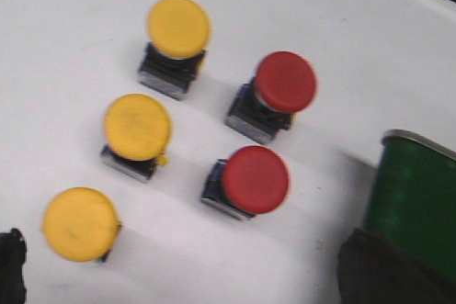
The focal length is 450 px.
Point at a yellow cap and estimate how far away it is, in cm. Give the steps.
Location: (179, 28)
Edge pixels: (147, 21), (208, 34)
Apparent span = √((208 - 147)² + (34 - 21)²) = 62 px
Physical span ≈ 3.7 cm
Depth = focal length × physical span / apparent span = 450 × 3.7 / 62 = 26.9 cm
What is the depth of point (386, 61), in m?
0.368
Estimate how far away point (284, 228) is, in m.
0.323
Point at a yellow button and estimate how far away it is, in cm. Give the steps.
Location: (136, 120)
Edge pixels: (104, 127), (170, 127)
Apparent span = 170 - 104 = 66 px
Physical span ≈ 3.6 cm
Depth = focal length × physical span / apparent span = 450 × 3.6 / 66 = 24.5 cm
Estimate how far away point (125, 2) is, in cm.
34.5
